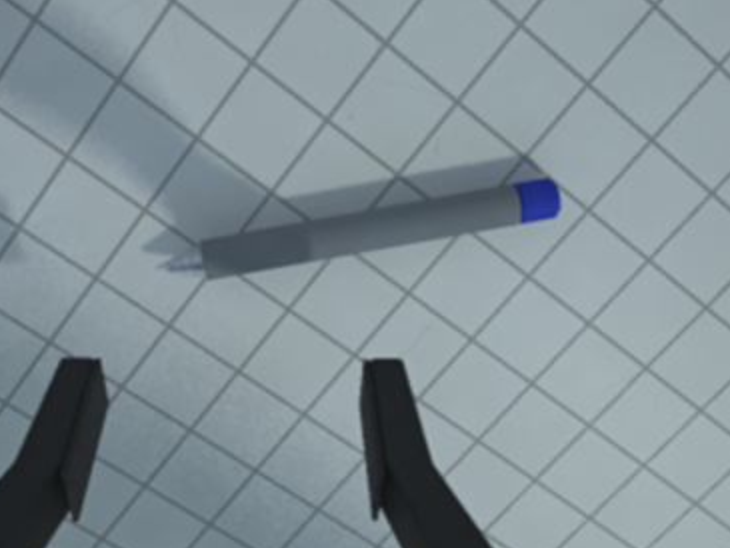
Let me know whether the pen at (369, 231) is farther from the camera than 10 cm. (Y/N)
Y
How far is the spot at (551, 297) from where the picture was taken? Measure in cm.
21
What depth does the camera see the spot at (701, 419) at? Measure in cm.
23
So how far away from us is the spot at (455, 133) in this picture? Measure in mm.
190
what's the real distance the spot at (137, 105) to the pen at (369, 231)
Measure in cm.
7
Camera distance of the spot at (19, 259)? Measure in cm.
19
